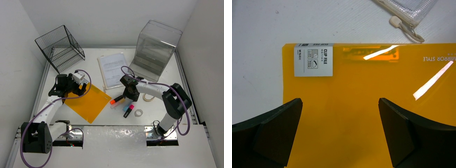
[request] how far left or right do the fingers have to go to be in line with the orange clip file at (372, 105)
No need to be exact. Spell it out.
[reply] five centimetres right
[request] How far must the end effector move forward until its tips are level with the orange clip file at (372, 105)? No need to be exact. Spell it out.
[reply] four centimetres
